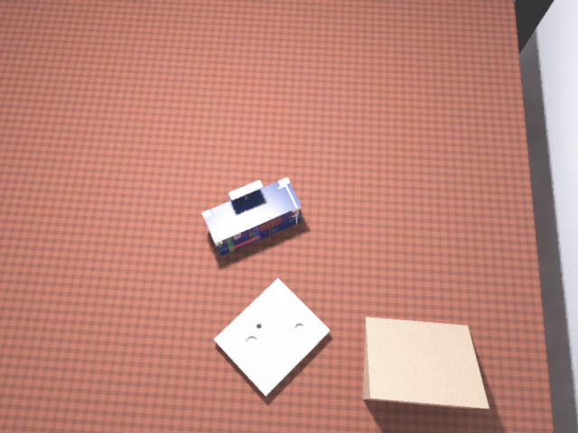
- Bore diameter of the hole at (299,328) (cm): 1.5 centimeters
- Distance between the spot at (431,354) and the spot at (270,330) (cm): 23.6 centimeters
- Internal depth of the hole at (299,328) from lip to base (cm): 0.6 centimeters
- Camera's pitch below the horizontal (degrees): 71°
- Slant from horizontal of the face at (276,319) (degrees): 0°
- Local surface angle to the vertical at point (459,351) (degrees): 56°
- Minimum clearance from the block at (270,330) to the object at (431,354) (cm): 5.5 centimeters
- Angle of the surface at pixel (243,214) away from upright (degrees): 90°
